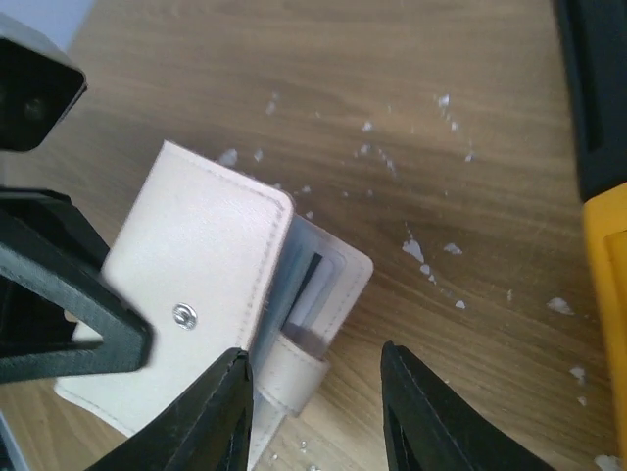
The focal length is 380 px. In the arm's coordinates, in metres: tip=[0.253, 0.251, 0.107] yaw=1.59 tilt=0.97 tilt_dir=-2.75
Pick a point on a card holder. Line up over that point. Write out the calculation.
Card holder: at (214, 259)
Spot straight below the gripper: (418, 383)
Error right in the image: about -0.031 m
Error up in the image: about 0.034 m
Image right, in the arm's axes = (cos(yaw), sin(yaw)) = (cos(1.59), sin(1.59)) = (-0.019, 1.000)
Image up, in the arm's axes = (-sin(yaw), cos(yaw)) = (-1.000, -0.019)
Move = error right * image right + error up * image up = -0.031 * (-0.019, 1.000) + 0.034 * (-1.000, -0.019) = (-0.033, -0.032) m
Target = tip + move = (0.253, 0.251) + (-0.033, -0.032) = (0.220, 0.219) m
Length of the move = sqrt((-0.033)^2 + (-0.032)^2) = 0.046 m
Lined up already (within 0.02 m)? 0.046 >= 0.02, so no
